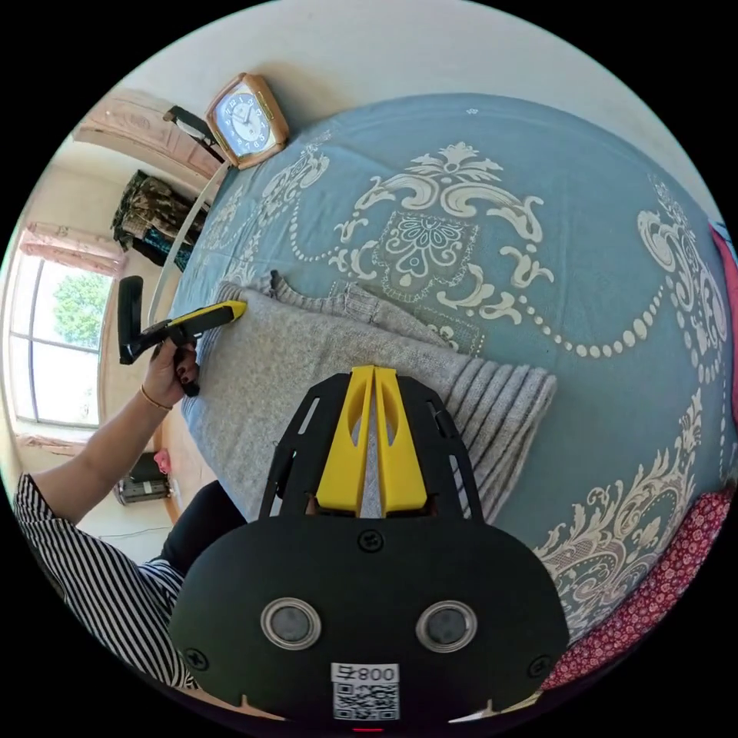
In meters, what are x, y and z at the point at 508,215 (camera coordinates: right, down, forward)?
(0.140, -0.163, 0.158)

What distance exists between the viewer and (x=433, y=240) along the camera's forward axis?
0.193 metres

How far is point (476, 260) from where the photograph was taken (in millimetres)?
173

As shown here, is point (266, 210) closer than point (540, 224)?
No

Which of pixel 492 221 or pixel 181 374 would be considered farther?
pixel 181 374

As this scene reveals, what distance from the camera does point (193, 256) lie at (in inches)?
23.13

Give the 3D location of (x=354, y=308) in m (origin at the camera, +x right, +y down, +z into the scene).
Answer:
(-0.018, -0.066, 0.211)

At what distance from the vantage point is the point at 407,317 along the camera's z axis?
185 millimetres

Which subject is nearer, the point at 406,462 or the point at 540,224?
the point at 406,462

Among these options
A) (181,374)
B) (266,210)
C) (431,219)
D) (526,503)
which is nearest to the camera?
(526,503)

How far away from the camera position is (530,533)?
12.5 centimetres

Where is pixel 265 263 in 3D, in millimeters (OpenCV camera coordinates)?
(-186, -193, 320)

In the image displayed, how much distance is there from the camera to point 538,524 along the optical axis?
0.124 meters

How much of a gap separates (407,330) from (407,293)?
0.145 ft

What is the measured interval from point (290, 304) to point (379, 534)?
0.897 ft

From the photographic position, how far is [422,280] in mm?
196

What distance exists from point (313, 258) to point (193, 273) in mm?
638

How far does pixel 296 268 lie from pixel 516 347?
11.50 inches

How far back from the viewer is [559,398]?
133 millimetres

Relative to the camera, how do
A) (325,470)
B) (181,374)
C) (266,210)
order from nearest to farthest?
(325,470) < (181,374) < (266,210)

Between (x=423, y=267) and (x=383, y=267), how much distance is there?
0.146 ft

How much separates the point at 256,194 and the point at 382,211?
0.463 meters

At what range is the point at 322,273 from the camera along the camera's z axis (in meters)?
0.254
